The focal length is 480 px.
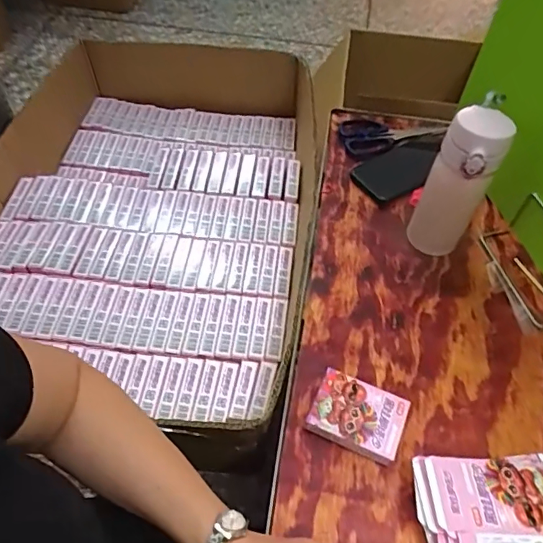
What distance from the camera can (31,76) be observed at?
2.026 m

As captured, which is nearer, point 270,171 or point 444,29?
point 270,171

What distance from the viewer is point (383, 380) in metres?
0.536

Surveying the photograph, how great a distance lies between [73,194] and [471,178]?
58.7 cm

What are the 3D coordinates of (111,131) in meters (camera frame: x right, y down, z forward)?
(-0.314, -0.275, 0.945)

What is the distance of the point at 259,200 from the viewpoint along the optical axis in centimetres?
75.5

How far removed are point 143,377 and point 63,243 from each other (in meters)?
0.250

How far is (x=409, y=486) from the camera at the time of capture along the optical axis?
0.469m

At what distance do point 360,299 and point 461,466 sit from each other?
0.714ft

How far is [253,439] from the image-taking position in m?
0.528

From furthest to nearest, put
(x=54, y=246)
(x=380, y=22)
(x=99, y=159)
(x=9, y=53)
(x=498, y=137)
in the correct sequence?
(x=9, y=53), (x=380, y=22), (x=99, y=159), (x=54, y=246), (x=498, y=137)

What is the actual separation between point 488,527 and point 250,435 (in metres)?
0.236

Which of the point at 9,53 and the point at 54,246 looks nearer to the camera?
the point at 54,246

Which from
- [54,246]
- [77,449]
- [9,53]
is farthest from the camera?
[9,53]

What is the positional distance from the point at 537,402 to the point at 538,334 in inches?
3.44

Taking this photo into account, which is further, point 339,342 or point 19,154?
point 19,154

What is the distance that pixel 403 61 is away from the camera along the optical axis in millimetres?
1231

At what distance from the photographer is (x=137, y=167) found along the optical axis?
89.1cm

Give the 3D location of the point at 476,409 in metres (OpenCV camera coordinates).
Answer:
(0.219, 0.147, 0.516)

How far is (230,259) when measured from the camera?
0.694 m

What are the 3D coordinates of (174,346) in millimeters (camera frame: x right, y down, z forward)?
(-122, 95, 607)

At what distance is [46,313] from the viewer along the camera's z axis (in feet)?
2.108

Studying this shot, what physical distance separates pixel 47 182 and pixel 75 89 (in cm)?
21.7
